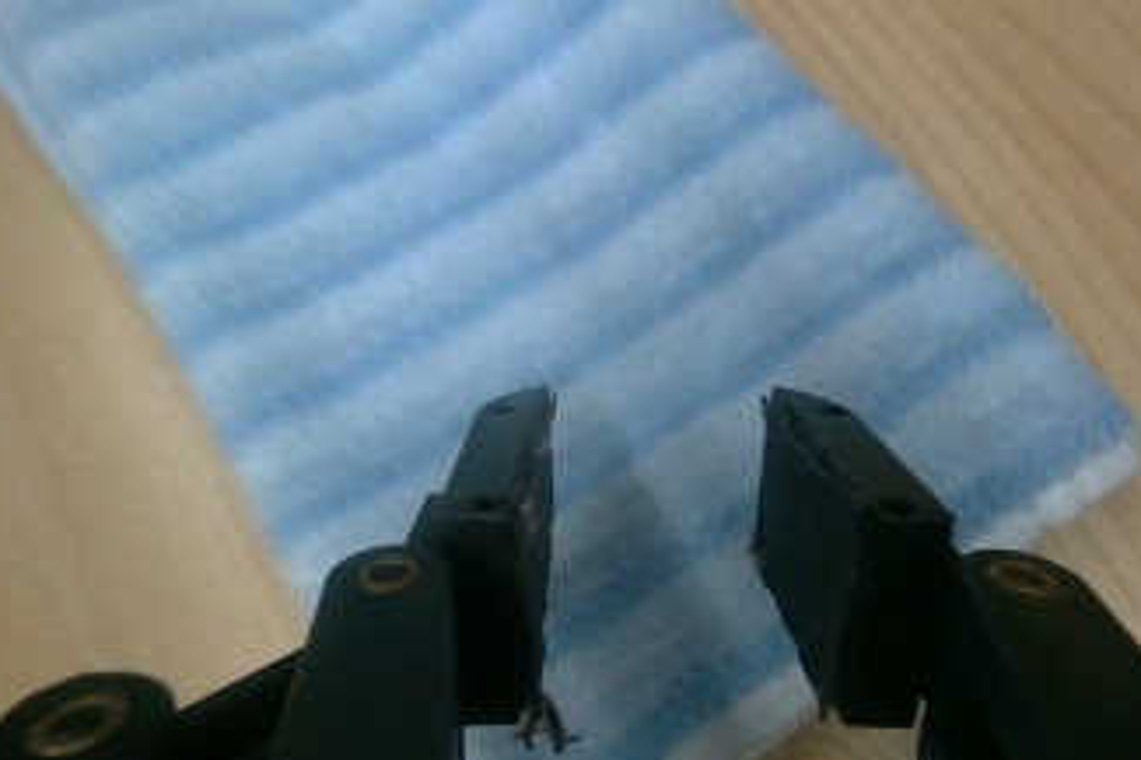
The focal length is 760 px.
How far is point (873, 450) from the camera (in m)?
0.086
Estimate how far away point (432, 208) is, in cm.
16.5
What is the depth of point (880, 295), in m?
0.155
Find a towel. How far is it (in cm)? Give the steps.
Location: (442, 201)
Edge pixels: (234, 466), (789, 68)
Apparent size = sqrt((789 - 234)**2 + (466 - 68)**2) = 683 px
Real size ~ 14.4 cm
Depth = focal length * real size / apparent size = 760 * 14.4 / 683 = 16.0 cm
